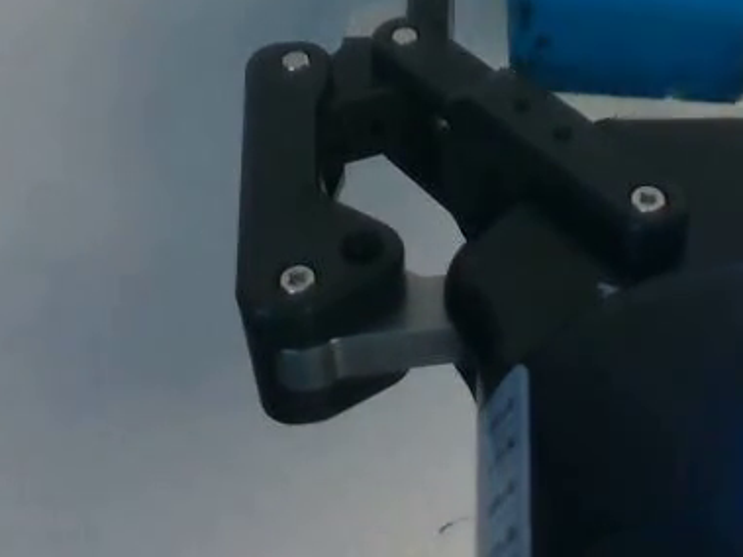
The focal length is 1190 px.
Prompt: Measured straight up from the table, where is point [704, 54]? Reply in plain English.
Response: Relative to the table, the height of point [704, 54] is 5.6 cm.

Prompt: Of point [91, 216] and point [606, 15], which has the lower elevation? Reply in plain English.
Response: Of point [91, 216] and point [606, 15], point [91, 216] is lower.

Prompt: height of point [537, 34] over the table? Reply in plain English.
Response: Point [537, 34] is 5.5 cm above the table.

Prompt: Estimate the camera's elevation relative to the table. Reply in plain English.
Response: The lens's height over the table is 24.2 cm.

